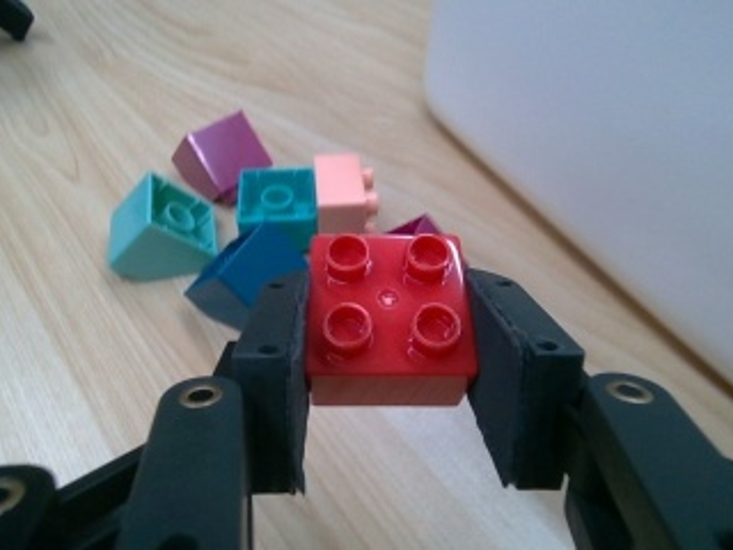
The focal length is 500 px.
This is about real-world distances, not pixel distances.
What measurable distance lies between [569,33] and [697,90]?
0.159 ft

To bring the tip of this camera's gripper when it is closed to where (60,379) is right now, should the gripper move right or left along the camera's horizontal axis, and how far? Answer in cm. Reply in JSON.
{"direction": "left", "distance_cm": 11.1}

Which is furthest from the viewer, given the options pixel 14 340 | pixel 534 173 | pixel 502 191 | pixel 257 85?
pixel 257 85

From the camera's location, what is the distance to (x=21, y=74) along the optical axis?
296 millimetres

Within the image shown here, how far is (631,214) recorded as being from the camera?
18.0 centimetres

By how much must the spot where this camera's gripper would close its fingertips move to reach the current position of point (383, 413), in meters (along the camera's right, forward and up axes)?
(0.002, 0.056, -0.038)

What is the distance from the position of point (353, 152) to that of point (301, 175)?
0.190 ft

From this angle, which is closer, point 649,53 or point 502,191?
point 649,53

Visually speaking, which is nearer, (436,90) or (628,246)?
(628,246)

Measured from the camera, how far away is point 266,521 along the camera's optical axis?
0.474ft

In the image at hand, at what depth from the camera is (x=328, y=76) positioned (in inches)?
12.18

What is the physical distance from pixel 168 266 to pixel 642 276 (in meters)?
0.18

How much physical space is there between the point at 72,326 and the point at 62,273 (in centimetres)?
2.9

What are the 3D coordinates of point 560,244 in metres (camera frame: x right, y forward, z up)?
(0.086, 0.225, 0.014)

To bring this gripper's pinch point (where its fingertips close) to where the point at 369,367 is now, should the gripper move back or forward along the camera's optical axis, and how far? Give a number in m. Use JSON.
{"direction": "back", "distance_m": 0.030}

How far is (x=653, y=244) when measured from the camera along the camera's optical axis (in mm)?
177

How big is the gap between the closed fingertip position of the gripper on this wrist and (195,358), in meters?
0.10

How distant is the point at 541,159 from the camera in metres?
0.21

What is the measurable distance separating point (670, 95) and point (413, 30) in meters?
0.25

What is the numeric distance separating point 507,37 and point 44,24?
32.7 centimetres

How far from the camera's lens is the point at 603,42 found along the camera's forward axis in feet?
0.53

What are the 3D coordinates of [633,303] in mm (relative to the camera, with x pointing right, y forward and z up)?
(108, 206, -12)

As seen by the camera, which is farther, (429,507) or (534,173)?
(534,173)

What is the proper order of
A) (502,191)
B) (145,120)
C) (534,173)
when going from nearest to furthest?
(534,173)
(502,191)
(145,120)

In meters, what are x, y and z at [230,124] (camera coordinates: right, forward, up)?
(-0.062, 0.222, 0.068)

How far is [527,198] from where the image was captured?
0.744 ft

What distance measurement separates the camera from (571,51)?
17.4 centimetres
